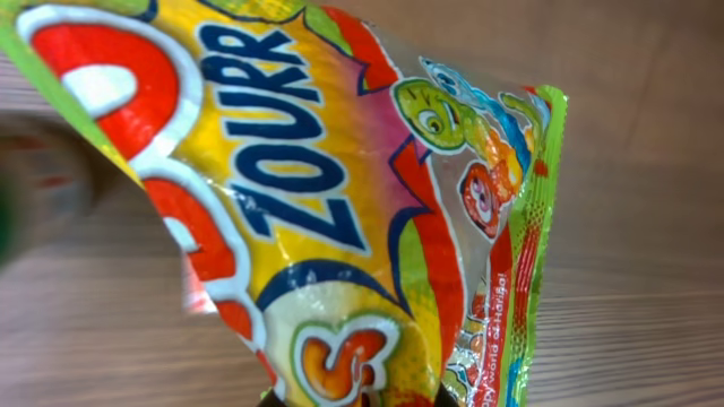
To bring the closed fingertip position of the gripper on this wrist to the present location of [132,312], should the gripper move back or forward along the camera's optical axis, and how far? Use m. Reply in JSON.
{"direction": "forward", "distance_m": 0.123}

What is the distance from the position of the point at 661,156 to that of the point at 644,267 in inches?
3.98

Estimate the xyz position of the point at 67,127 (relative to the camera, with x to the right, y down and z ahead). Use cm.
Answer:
(-15.3, -4.0, 18.8)

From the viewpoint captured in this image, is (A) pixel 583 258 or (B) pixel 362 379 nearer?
(B) pixel 362 379

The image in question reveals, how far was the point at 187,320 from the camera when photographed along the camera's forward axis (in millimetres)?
229

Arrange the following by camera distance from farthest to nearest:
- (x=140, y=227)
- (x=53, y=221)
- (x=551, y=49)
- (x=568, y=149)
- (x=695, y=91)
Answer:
(x=695, y=91) → (x=568, y=149) → (x=551, y=49) → (x=140, y=227) → (x=53, y=221)

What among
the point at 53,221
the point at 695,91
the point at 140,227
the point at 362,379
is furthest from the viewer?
the point at 695,91

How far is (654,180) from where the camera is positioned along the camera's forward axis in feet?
1.01

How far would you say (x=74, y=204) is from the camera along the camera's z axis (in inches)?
7.02

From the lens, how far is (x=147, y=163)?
0.07m

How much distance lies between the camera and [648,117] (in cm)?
29.0

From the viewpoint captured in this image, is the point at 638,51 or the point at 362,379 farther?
the point at 638,51

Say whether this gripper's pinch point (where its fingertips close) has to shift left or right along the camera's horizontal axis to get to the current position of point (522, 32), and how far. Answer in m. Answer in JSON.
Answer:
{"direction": "right", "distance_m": 0.108}

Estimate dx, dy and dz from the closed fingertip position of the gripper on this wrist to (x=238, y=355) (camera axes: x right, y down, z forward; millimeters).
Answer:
(-82, 67, 148)

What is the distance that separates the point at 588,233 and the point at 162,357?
1.084 feet

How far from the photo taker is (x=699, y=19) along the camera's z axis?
0.28 meters

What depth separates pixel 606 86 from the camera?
0.895 ft

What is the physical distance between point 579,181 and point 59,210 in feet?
1.09

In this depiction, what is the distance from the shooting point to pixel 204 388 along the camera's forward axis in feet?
0.80

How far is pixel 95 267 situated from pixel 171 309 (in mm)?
48

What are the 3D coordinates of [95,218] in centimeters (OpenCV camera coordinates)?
(-14.8, 0.8, 20.1)

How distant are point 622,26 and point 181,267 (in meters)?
0.34

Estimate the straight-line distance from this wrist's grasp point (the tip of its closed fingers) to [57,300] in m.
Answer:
0.21

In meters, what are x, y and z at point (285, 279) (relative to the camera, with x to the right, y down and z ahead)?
(-0.014, 0.014, 0.067)

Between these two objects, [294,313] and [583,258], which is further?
[583,258]

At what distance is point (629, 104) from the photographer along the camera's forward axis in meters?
0.28

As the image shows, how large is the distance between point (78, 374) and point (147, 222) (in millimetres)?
104
